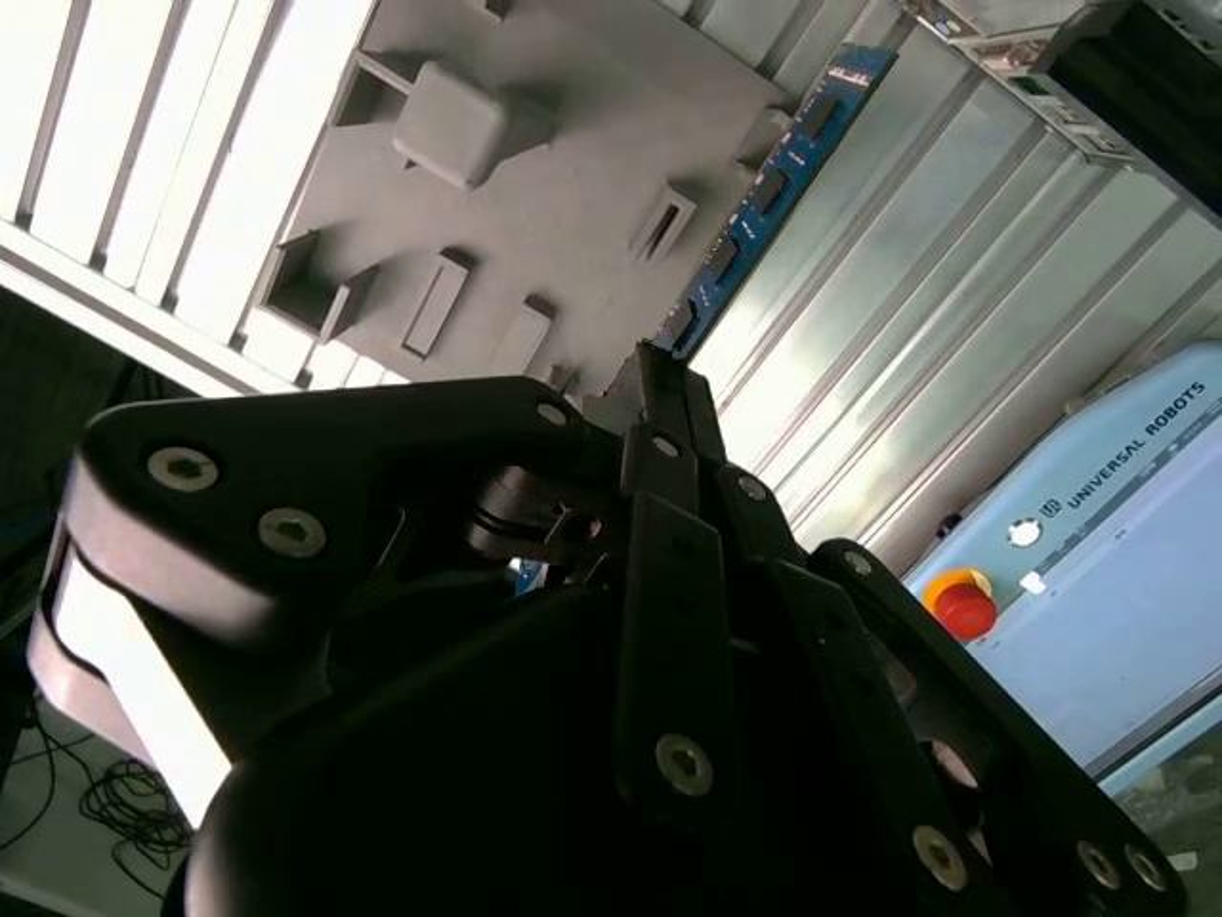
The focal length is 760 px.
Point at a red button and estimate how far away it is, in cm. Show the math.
Position in the image: (965, 610)
Opposite edges: (945, 590), (986, 632)
Size in the image = sqrt((986 - 945)**2 + (632 - 590)**2) = 59 px
Actual size ~ 2.9 cm
Distance from the camera = focal length * actual size / size in the image = 760 * 2.9 / 59 = 37.4 cm
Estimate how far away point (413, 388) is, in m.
0.102
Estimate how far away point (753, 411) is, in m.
0.408
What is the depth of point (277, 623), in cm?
6.8
